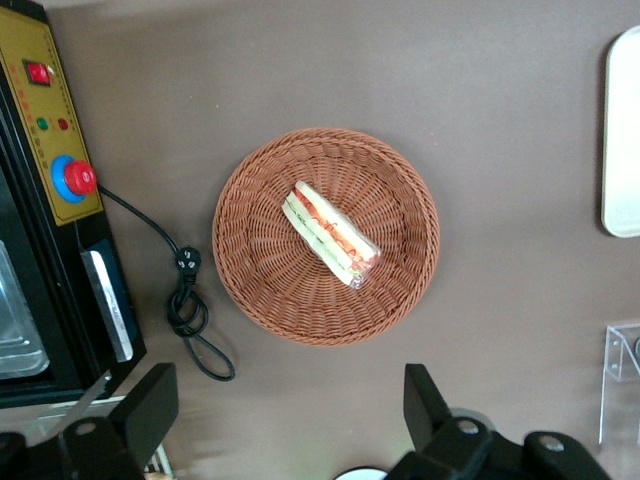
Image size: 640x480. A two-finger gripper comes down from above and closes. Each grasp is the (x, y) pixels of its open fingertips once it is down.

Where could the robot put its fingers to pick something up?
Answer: [[168, 266], [214, 266]]

